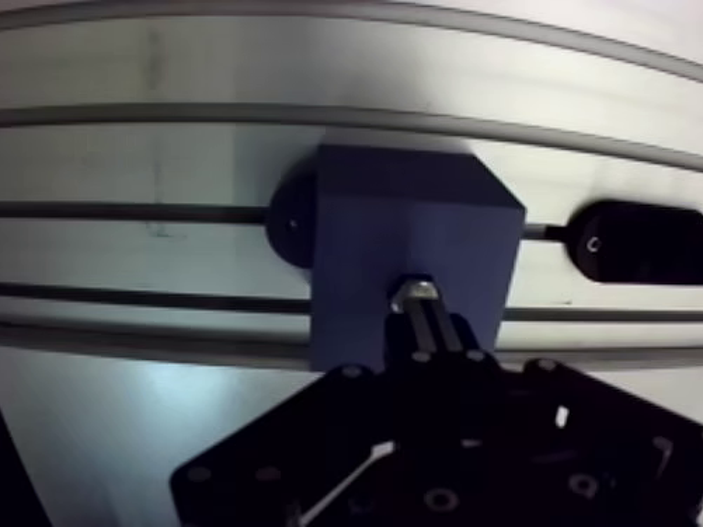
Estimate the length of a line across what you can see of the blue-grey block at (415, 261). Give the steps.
Real span ≈ 7.4 cm
Endpoints: (314, 257), (513, 266)
Apparent span = √((513 − 314)² + (266 − 257)²) = 199 px
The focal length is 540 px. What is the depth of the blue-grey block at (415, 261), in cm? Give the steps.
Depth = focal length × real span ÷ apparent span = 540 × 7.4 ÷ 199 = 20.1 cm
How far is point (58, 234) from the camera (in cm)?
25.8
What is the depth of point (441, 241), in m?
0.19
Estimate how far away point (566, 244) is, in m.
0.27
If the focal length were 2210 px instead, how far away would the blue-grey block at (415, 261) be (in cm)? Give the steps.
Depth = focal length × real span ÷ apparent span = 2210 × 7.4 ÷ 199 = 82.2 cm
